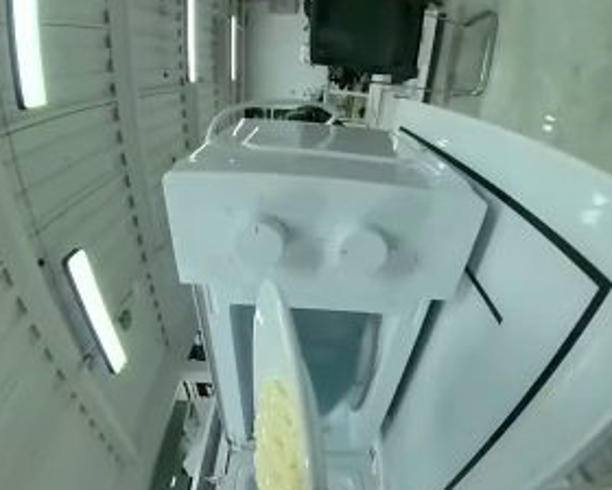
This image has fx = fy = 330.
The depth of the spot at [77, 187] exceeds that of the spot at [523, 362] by 7.9 feet.
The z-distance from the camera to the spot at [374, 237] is 0.8 feet.
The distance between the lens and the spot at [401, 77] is 5.5 feet.
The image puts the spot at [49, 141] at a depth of 7.2 feet.
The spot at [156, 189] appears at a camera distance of 12.8 feet.
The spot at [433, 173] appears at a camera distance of 0.9 feet.
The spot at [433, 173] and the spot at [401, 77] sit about 5.5 feet from each other.
